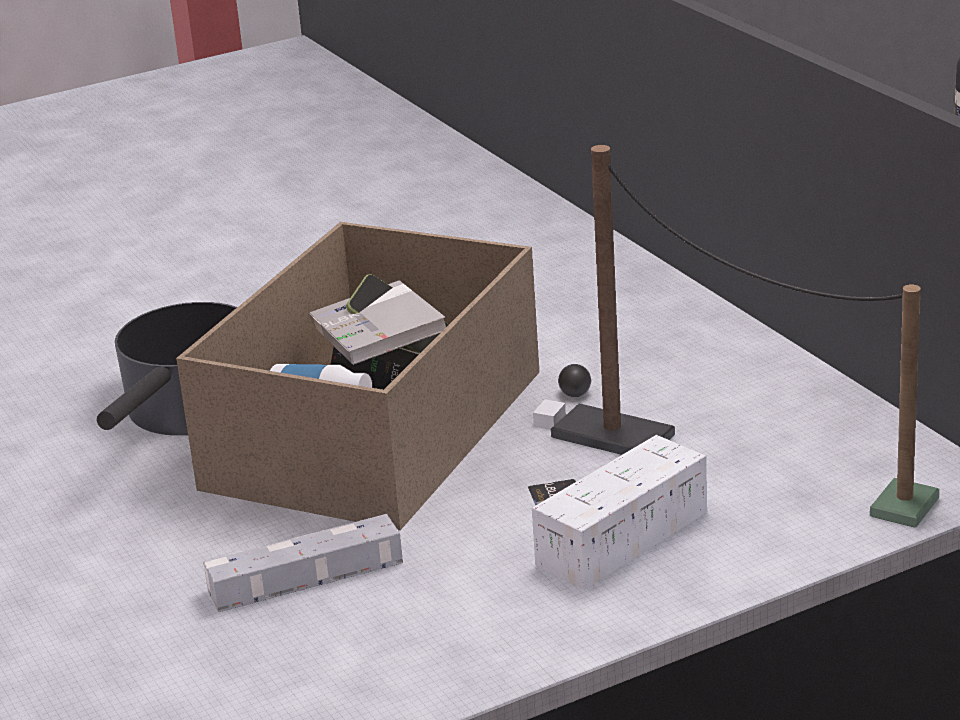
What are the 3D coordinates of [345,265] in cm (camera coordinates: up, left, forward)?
(11.8, 16.8, 259.5)

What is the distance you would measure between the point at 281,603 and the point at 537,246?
88.9cm

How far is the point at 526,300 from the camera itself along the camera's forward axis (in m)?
2.48

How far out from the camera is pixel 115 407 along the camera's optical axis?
90.22 inches

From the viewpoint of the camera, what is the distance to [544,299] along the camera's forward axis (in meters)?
2.73

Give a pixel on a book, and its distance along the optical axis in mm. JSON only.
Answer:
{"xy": [378, 324], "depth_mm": 2387}

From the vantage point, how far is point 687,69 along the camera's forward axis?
2.62 meters

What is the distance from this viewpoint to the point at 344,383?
2201mm

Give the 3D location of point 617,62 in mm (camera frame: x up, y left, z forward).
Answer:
(397, -184, 2774)

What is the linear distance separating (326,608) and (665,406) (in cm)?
53.7

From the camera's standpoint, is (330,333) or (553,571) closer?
(553,571)

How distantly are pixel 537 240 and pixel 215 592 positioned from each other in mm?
940

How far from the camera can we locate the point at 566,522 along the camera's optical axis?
2.11 meters

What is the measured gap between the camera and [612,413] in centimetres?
237.6

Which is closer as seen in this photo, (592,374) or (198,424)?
(198,424)

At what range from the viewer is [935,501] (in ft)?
7.31

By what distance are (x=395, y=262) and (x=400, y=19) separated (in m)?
0.91

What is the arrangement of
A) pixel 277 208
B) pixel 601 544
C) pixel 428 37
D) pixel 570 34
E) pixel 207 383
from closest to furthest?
pixel 601 544
pixel 207 383
pixel 570 34
pixel 277 208
pixel 428 37
